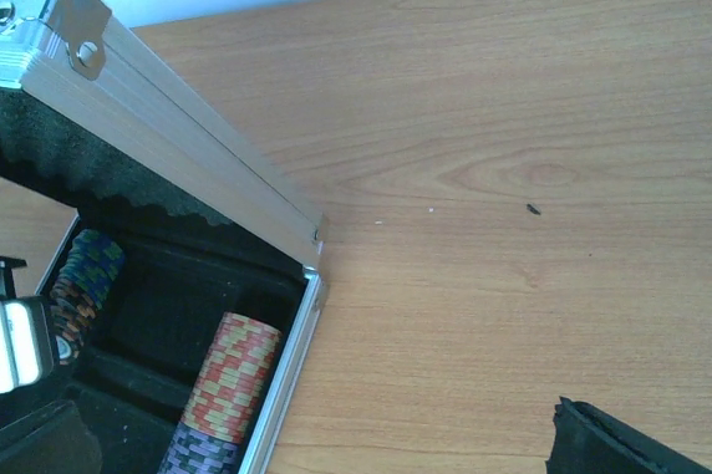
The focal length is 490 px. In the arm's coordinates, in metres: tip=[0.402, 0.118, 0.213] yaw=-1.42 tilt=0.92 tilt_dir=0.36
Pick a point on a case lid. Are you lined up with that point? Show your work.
Case lid: pixel (30, 69)
Where the gripper would land if it went straight down: (416, 466)
Gap right in the image ≈ -0.058 m
Gap up in the image ≈ 0.076 m
Image right, in the arm's axes = (cos(yaw), sin(yaw)) = (cos(-1.42), sin(-1.42)) = (0.150, -0.989)
Image up, in the arm's axes = (-sin(yaw), cos(yaw)) = (0.989, 0.150)
Move = gap right * image right + gap up * image up = -0.058 * (0.150, -0.989) + 0.076 * (0.989, 0.150) = (0.066, 0.069) m
New position = tip + move = (0.402, 0.118) + (0.066, 0.069) = (0.468, 0.187) m
Distance to move = sqrt(0.066^2 + 0.069^2) = 0.095 m
Lined up (within 0.02 m)? 0.095 >= 0.02, so no
